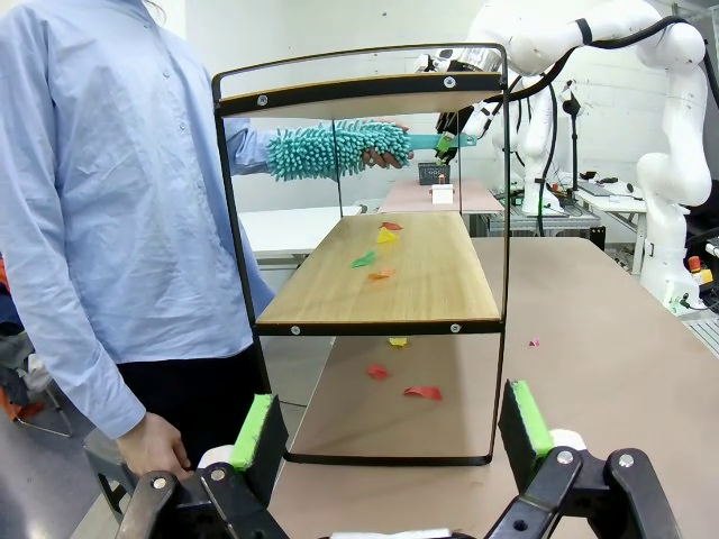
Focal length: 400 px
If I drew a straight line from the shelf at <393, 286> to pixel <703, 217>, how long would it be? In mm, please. 2734 mm.
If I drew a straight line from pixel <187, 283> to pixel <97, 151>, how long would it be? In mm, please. 202 mm.
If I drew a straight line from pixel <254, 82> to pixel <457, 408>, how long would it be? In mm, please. 2540 mm.
